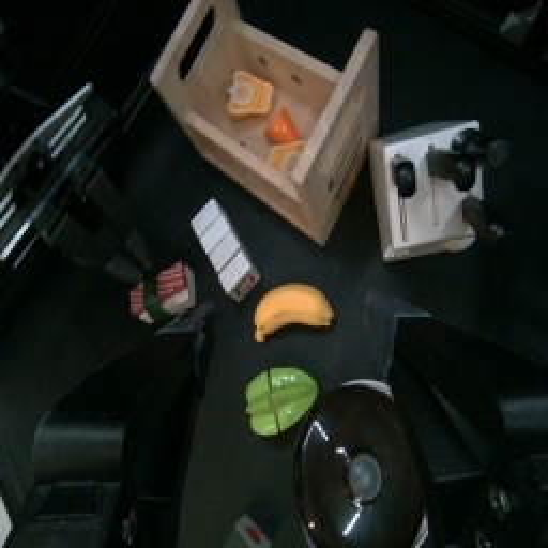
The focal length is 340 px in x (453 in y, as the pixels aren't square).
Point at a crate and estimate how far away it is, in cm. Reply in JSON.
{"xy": [268, 112], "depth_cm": 45.0}
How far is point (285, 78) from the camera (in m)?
0.42
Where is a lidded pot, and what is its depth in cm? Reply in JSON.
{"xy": [354, 465], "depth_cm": 27.6}
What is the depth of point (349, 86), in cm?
29.8
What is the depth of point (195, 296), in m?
0.44
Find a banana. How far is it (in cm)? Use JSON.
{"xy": [298, 313], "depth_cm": 37.2}
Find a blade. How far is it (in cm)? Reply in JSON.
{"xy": [405, 178], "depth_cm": 21.9}
